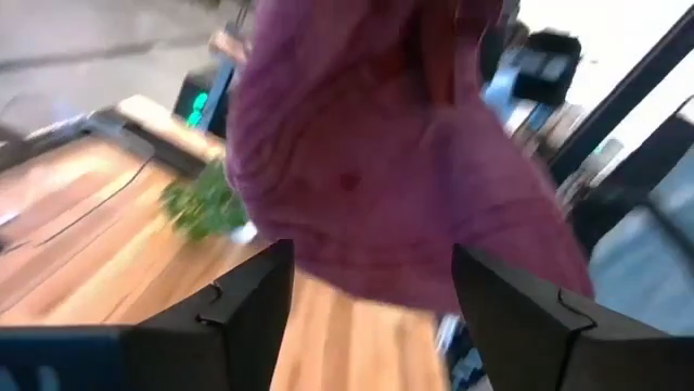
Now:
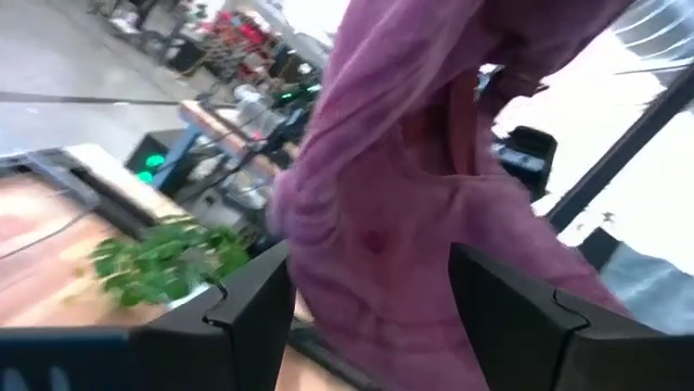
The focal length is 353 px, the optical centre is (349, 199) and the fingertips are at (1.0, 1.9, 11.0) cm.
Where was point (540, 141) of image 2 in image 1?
[563, 44]
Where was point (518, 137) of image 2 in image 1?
[539, 41]
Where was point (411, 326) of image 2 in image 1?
[381, 250]
